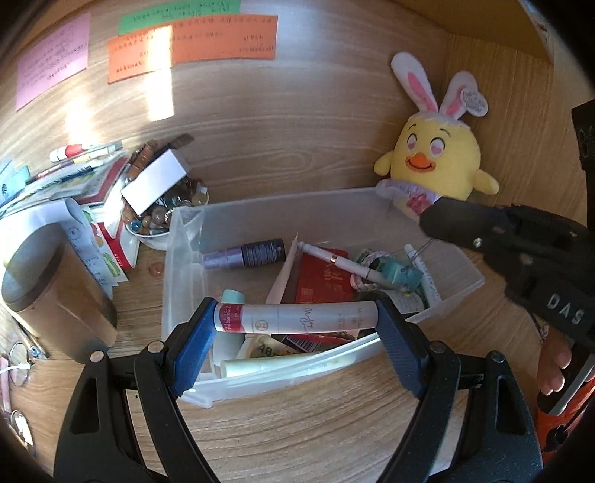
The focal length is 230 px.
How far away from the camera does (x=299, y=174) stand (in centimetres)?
34.6

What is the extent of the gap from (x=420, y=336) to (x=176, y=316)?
0.137 metres

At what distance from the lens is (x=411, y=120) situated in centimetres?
28.9

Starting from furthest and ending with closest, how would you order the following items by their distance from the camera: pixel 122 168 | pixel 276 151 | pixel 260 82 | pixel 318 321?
pixel 276 151 > pixel 260 82 > pixel 122 168 > pixel 318 321

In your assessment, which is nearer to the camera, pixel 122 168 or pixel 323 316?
pixel 323 316

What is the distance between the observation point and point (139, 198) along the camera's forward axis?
0.196 meters

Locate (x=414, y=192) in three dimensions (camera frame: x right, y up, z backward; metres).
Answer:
(0.155, 0.065, -0.270)

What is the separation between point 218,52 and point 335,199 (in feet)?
0.745

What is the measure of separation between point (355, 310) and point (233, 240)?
0.167m

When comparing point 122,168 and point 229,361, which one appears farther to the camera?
point 122,168

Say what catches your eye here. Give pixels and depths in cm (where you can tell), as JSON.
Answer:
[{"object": "charm", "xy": [415, 203]}, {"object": "brown mug", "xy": [48, 290]}, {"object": "clear plastic bin", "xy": [260, 208]}, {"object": "purple bottle", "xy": [245, 255], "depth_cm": 22.8}, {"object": "red band", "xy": [231, 317]}]

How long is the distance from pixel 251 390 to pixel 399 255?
0.231m

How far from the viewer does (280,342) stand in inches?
6.06

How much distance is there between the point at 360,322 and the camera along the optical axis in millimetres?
105

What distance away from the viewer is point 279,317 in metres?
0.106

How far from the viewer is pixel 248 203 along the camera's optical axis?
214 mm

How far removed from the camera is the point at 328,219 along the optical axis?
26.3 cm

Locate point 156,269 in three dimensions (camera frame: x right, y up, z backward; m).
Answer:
(-0.162, -0.033, -0.228)
